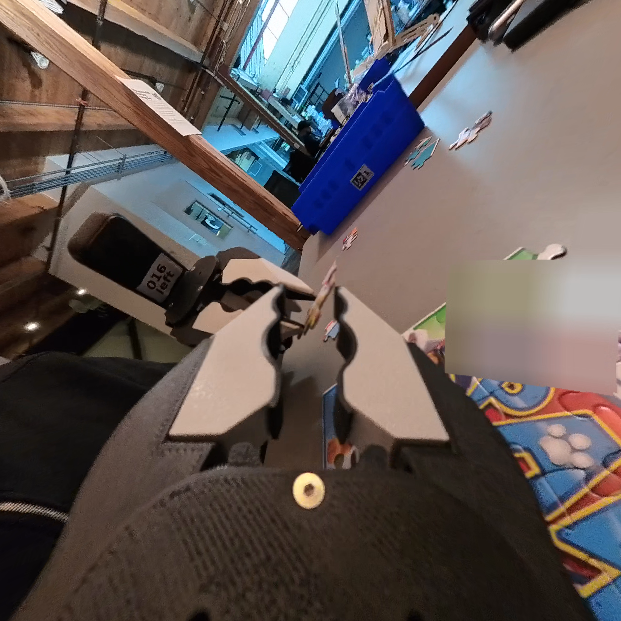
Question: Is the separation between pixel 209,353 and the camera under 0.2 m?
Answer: Yes.

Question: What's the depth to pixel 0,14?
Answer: 1.36 m.

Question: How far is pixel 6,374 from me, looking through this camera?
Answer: 0.31 m.

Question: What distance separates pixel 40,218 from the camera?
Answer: 3.55 m.

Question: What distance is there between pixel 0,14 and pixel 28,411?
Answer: 2.36 m.

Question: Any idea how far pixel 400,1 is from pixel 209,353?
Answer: 6.03 m.

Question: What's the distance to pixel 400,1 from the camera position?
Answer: 3.81 m.

